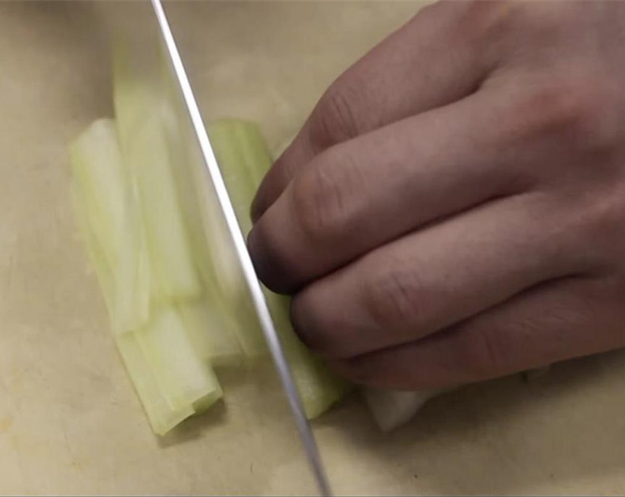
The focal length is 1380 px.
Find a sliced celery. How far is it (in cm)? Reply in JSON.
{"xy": [241, 189], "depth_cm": 29.0}
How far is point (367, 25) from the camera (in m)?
0.330
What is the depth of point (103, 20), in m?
0.318
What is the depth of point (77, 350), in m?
0.275
